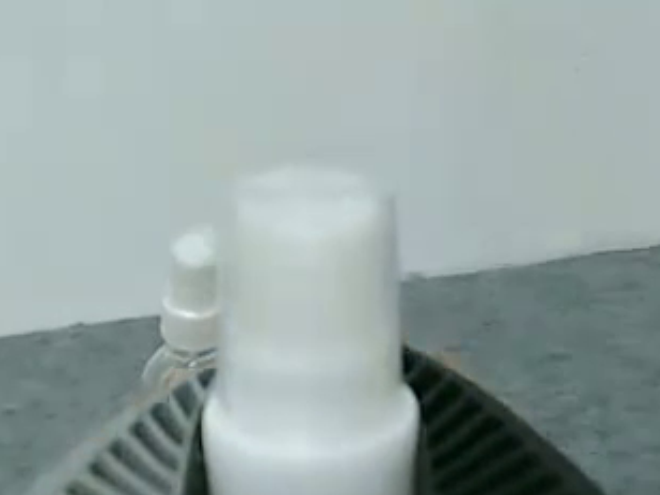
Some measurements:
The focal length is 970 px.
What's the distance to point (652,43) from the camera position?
53.2 cm

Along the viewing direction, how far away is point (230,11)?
48.4 cm

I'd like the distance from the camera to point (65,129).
50.1 cm

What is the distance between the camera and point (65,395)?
45.7 cm

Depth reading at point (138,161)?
51.7 cm

